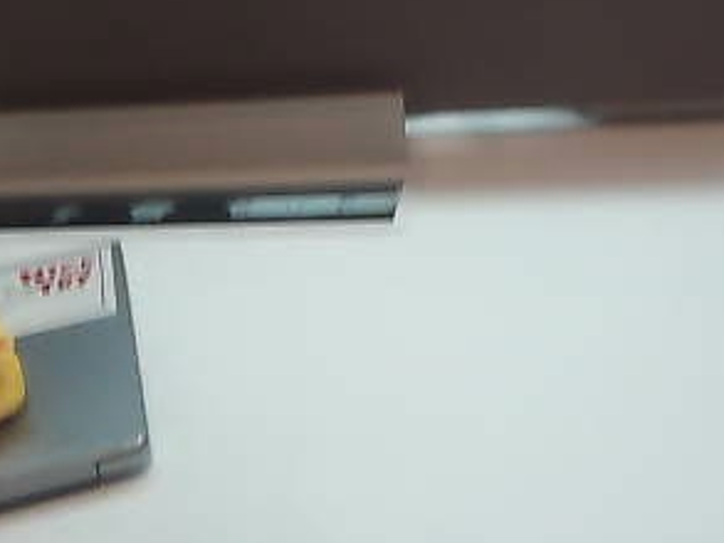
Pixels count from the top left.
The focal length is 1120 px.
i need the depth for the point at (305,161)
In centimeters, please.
Around 87.4 centimeters
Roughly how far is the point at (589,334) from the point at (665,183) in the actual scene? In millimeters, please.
Around 187 millimeters
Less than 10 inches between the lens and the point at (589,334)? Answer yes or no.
No
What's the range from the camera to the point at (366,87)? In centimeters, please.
Around 86.6 centimeters
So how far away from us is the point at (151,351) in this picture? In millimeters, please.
Around 679 millimeters
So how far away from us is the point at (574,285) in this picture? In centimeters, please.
Around 68.8 centimeters
